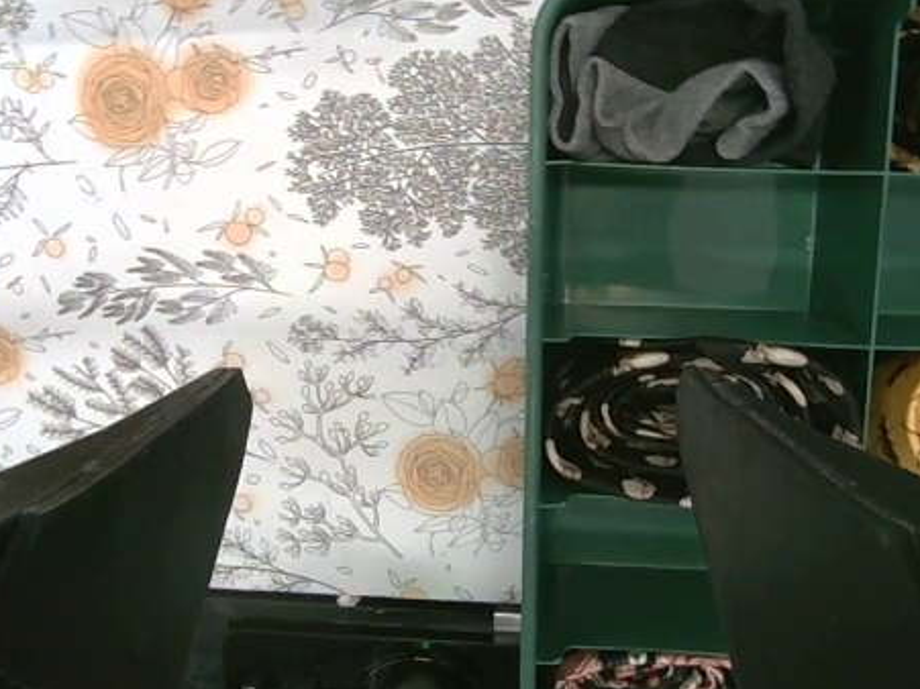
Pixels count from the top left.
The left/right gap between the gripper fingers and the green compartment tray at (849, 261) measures 141 millimetres right.
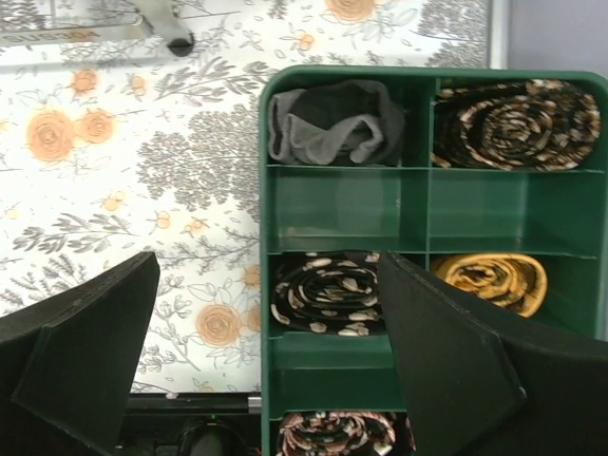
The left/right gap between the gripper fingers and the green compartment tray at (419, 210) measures 111 millimetres right.
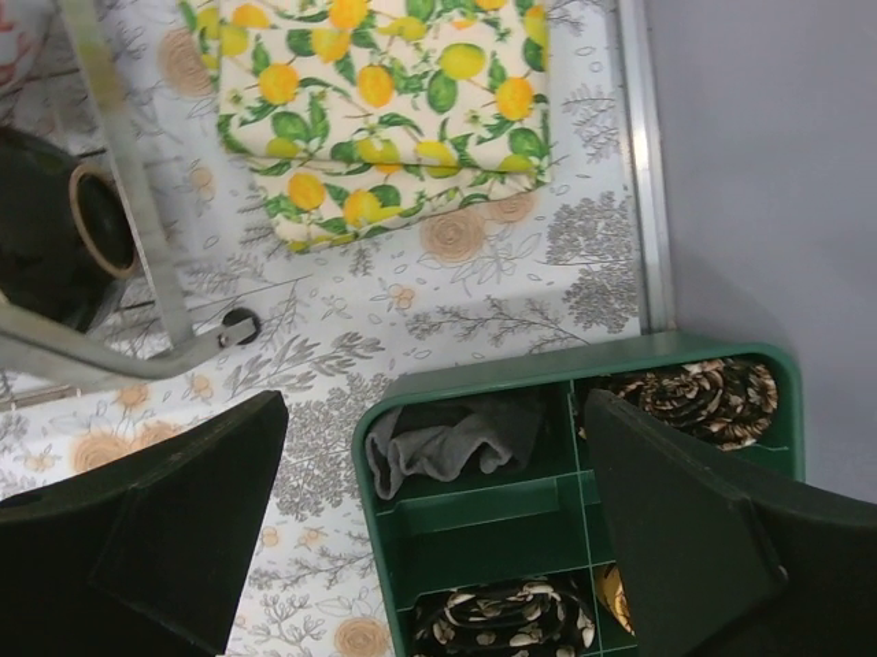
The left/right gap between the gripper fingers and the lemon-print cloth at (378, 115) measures 33 millimetres left.
